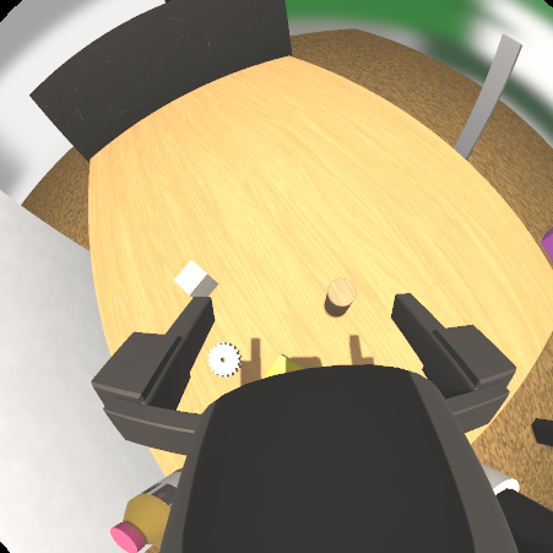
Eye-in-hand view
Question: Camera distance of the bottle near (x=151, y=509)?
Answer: 11.9 cm

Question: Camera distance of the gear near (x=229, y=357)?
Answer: 25.0 cm

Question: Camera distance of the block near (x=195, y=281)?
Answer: 25.6 cm

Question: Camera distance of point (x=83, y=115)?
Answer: 38.2 cm

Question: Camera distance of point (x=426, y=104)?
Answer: 169.4 cm

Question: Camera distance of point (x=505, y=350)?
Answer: 20.3 cm

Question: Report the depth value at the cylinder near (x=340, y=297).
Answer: 21.0 cm

